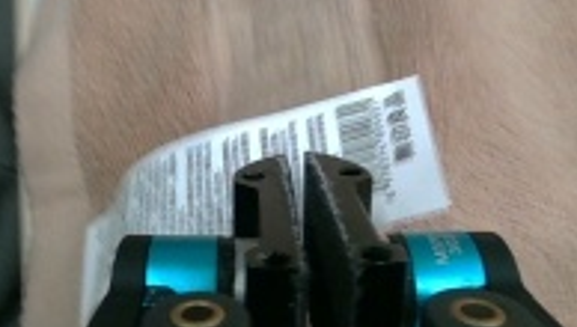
* **camera range to the surface at (557,120):** 18 centimetres
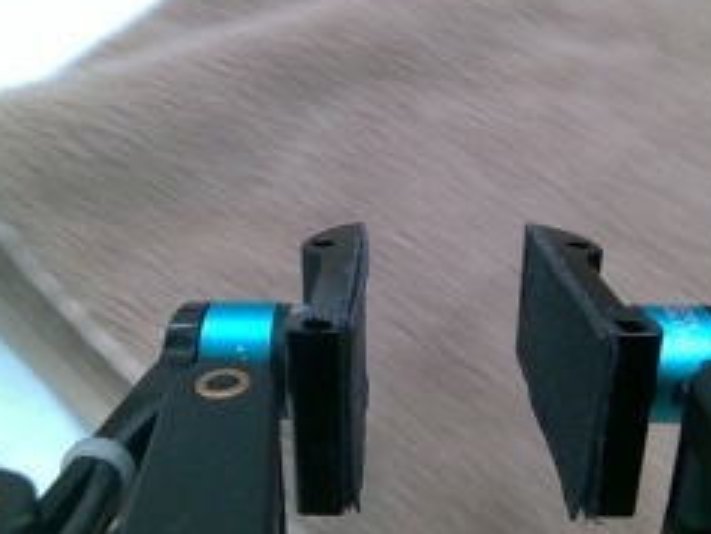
* **camera range to the surface at (274,331):** 8 centimetres
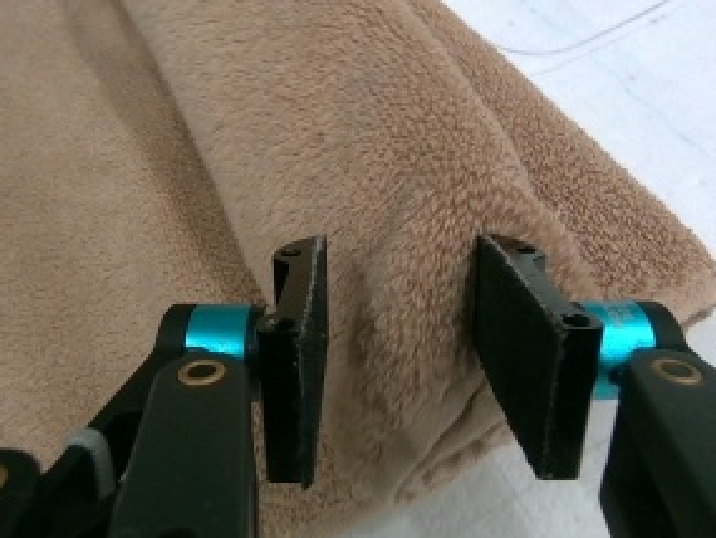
* **camera range to the surface at (16,411):** 15 centimetres
